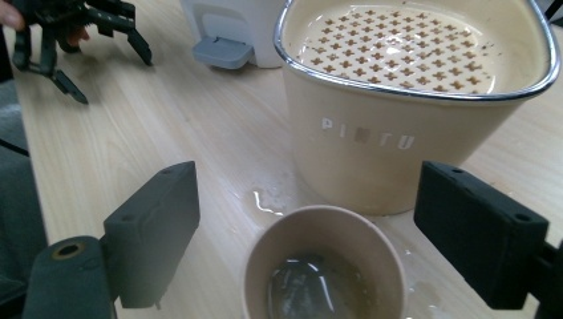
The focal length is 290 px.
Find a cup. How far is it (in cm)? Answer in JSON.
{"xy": [321, 234], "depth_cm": 16.6}
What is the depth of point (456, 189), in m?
0.079
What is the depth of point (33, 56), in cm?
37.2
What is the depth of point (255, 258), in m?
0.142
